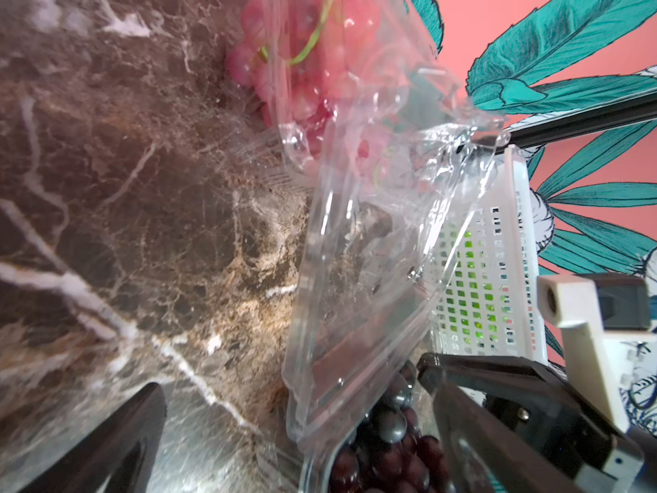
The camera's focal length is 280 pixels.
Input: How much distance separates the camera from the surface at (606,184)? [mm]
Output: About 525 mm from the camera.
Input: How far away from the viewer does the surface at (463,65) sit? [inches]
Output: The surface at (463,65) sits about 14.8 in away.
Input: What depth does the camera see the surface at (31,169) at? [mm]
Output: Somewhere near 82 mm.
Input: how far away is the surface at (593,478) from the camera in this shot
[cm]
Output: Its depth is about 16.6 cm.
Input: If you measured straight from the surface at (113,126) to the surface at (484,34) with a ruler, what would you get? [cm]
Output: roughly 38.9 cm
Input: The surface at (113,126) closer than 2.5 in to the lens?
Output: No
